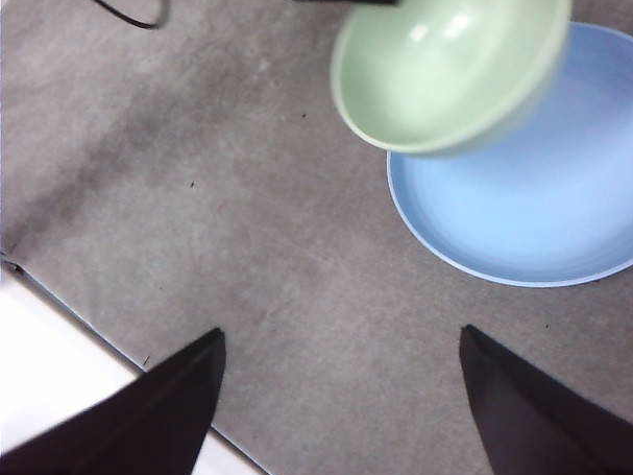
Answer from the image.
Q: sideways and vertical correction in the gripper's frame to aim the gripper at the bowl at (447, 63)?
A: right 68 mm; up 62 mm
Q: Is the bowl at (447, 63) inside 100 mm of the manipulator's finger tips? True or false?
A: false
